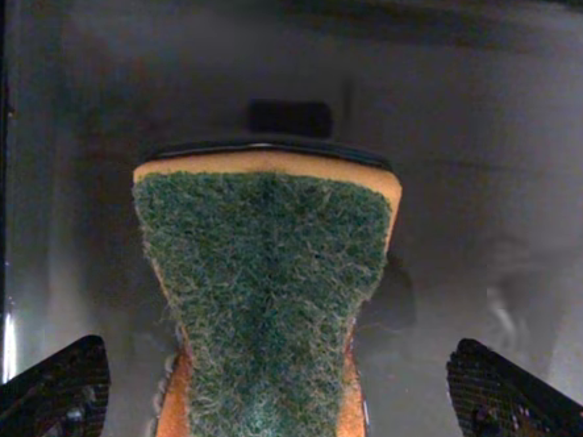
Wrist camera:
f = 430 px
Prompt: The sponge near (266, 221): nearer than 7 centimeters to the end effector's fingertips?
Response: Yes.

